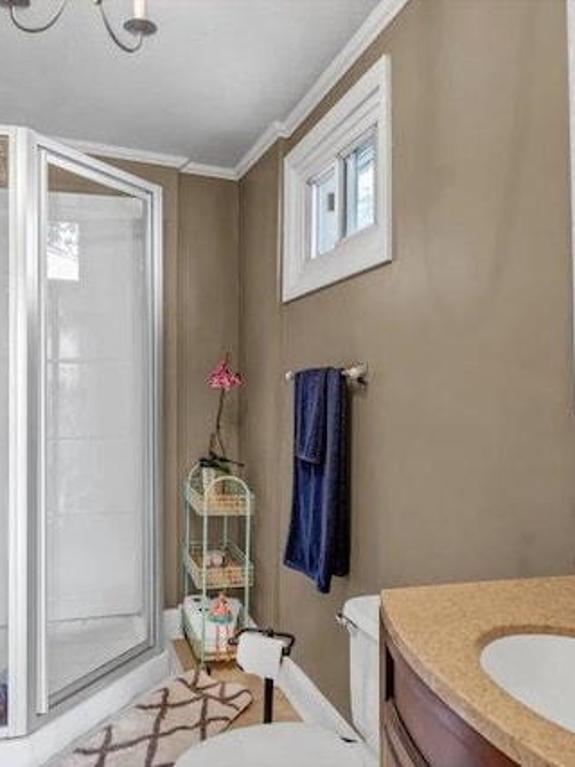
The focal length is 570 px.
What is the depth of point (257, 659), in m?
1.614
